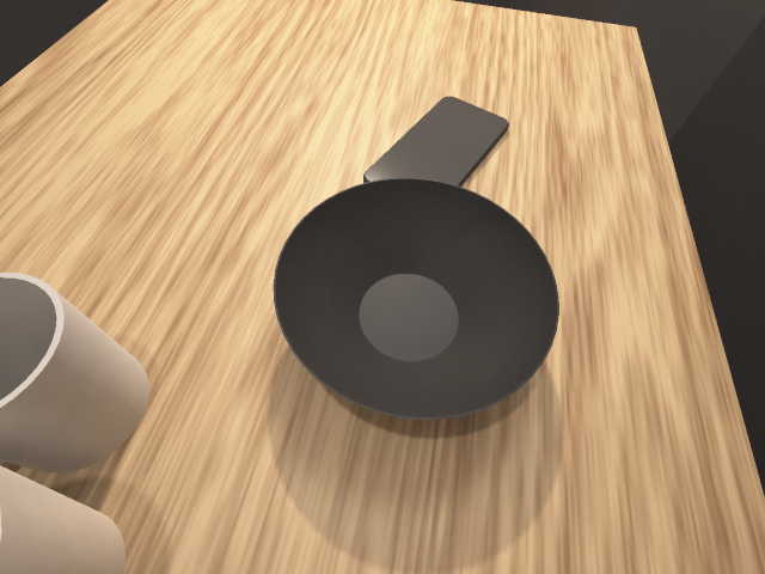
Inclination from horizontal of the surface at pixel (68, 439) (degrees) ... 90
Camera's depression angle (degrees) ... 57
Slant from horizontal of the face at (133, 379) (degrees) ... 90
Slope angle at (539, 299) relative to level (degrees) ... 51
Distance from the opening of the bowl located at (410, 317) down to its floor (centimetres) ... 4.8
